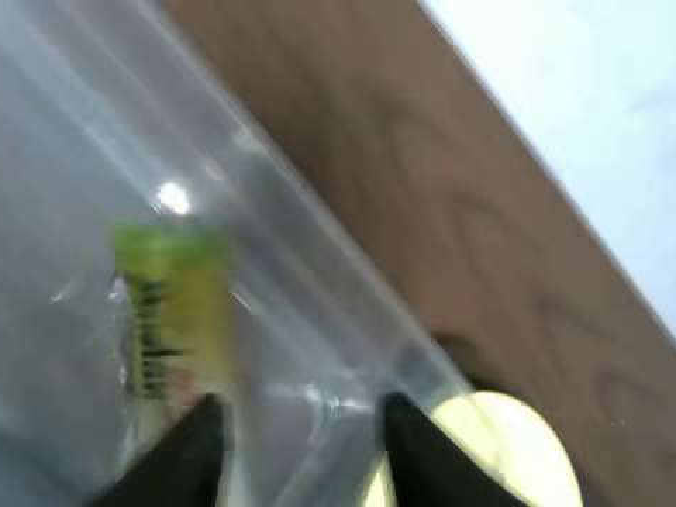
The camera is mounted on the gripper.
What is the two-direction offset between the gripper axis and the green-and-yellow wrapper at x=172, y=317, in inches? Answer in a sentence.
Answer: Aligning the claw with the green-and-yellow wrapper at x=172, y=317 in the end effector's frame takes 2.3 inches left and 1.9 inches down.
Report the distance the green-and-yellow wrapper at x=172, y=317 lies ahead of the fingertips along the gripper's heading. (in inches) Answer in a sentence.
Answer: That'd be 4.2 inches.
